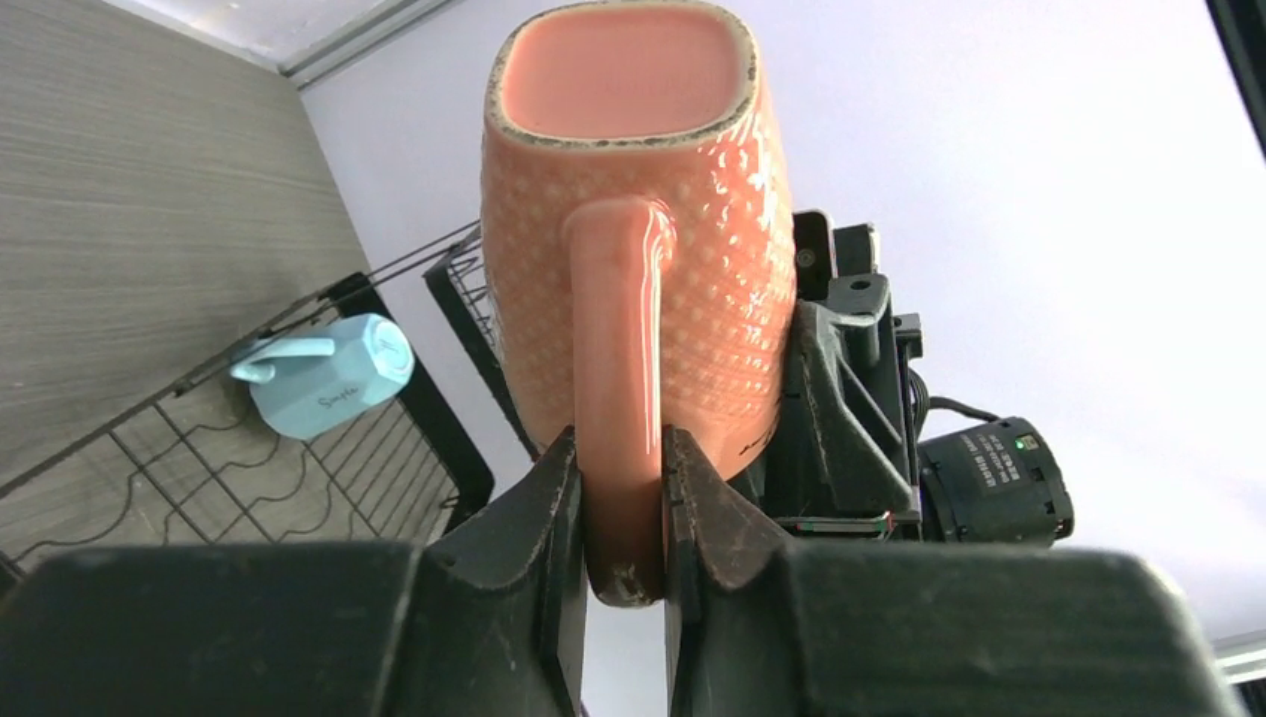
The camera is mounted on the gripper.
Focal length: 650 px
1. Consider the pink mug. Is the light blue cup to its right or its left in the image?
Left.
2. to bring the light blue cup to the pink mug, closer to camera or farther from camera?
Closer.
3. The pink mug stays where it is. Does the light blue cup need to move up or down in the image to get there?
Up.
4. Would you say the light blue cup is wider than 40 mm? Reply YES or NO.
YES.
